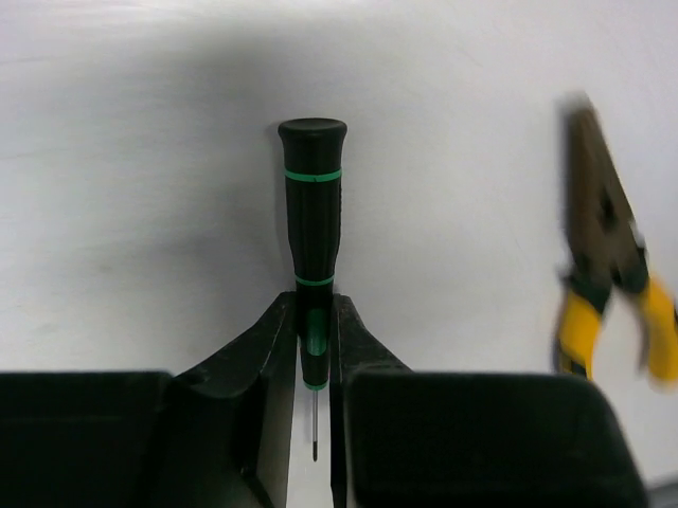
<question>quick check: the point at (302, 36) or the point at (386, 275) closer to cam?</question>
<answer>point at (302, 36)</answer>
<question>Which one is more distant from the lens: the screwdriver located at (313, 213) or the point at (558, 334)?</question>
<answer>point at (558, 334)</answer>
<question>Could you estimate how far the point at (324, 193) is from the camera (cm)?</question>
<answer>11.8</answer>
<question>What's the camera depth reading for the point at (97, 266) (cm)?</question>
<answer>13.3</answer>
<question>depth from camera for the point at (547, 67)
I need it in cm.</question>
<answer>13.1</answer>
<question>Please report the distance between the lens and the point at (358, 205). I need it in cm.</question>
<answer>14.1</answer>
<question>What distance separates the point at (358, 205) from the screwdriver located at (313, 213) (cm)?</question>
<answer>2.6</answer>
